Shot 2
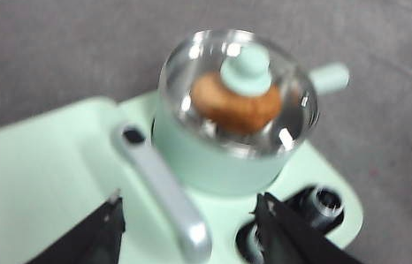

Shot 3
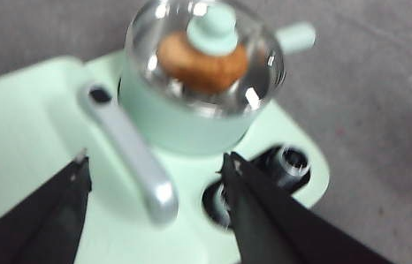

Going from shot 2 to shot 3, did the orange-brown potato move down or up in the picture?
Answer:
Up
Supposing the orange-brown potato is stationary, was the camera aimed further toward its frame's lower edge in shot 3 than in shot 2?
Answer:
Yes
